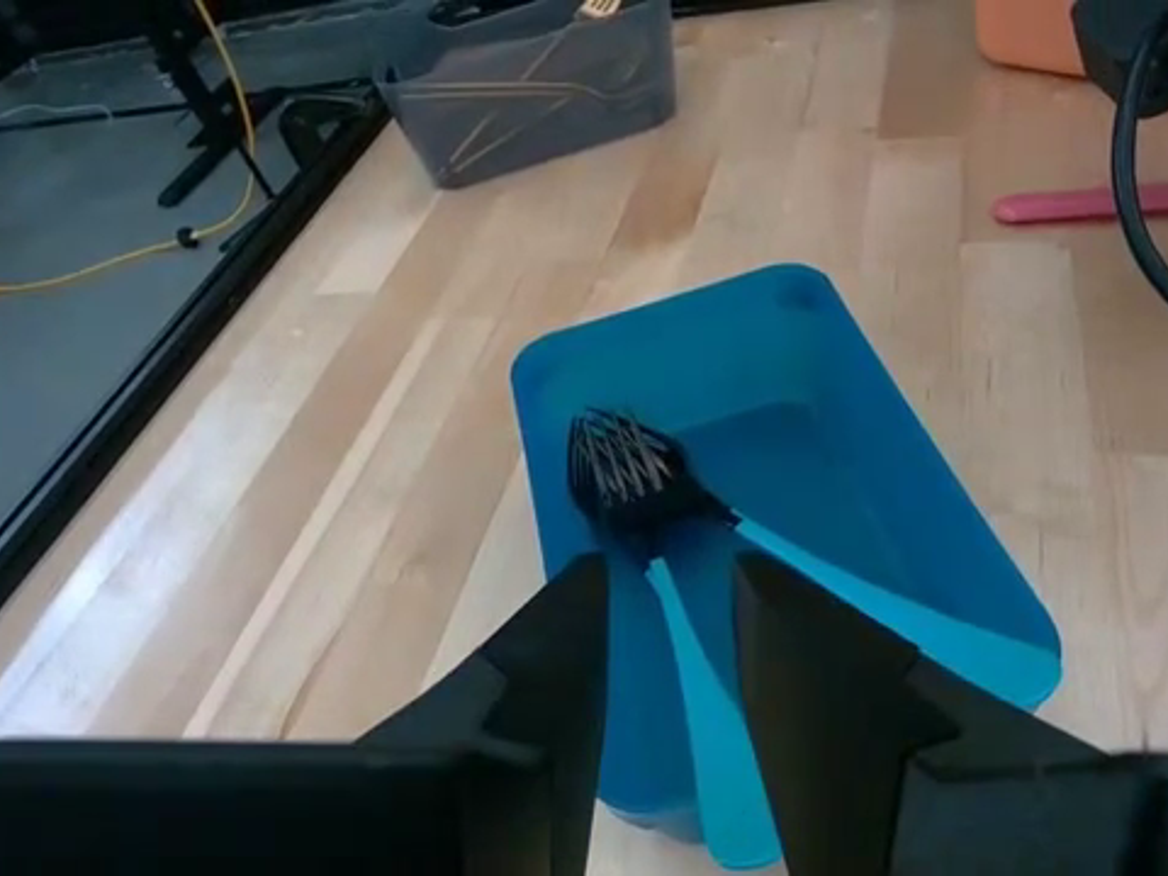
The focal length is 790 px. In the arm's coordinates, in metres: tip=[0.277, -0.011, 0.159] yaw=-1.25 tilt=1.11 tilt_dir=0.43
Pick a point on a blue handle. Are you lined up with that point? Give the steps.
Blue handle: pixel (728, 787)
Going straight down, the gripper lands at: (730, 831)
Gap right in the picture: about 0.000 m
Gap up in the picture: about 0.010 m
Picture right, in the arm's axes = (cos(yaw), sin(yaw)) = (cos(-1.25), sin(-1.25)) = (0.315, -0.949)
Picture up, in the arm's axes = (-sin(yaw), cos(yaw)) = (0.949, 0.315)
Move = gap right * picture right + gap up * picture up = 0.000 * (0.315, -0.949) + 0.010 * (0.949, 0.315) = (0.009, 0.003) m
New position = tip + move = (0.277, -0.011) + (0.009, 0.003) = (0.286, -0.008) m
Distance to move = sqrt(0.009^2 + 0.003^2) = 0.009 m
Lined up (within 0.02 m)? 0.009 < 0.02, so yes
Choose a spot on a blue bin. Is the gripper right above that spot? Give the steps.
Blue bin: pixel (740, 363)
Going straight down, the gripper lands at: (730, 831)
Gap right in the picture: about 0.024 m
Gap up in the picture: about 0.192 m
Picture right, in the arm's axes = (cos(yaw), sin(yaw)) = (cos(-1.25), sin(-1.25)) = (0.315, -0.949)
Picture up, in the arm's axes = (-sin(yaw), cos(yaw)) = (0.949, 0.315)
Move = gap right * picture right + gap up * picture up = 0.024 * (0.315, -0.949) + 0.192 * (0.949, 0.315) = (0.190, 0.038) m
New position = tip + move = (0.277, -0.011) + (0.190, 0.038) = (0.467, 0.027) m
Distance to move = sqrt(0.190^2 + 0.038^2) = 0.194 m
Lined up (within 0.02 m)? 0.194 >= 0.02, so no
